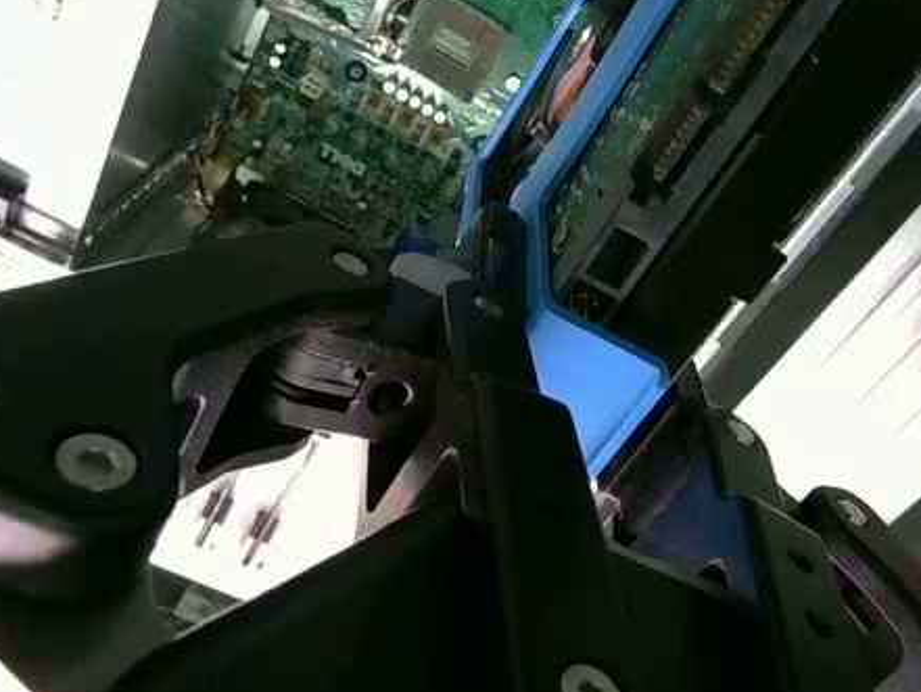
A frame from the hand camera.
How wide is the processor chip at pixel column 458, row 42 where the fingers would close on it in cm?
4.2 centimetres
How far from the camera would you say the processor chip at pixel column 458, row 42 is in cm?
41.3 centimetres
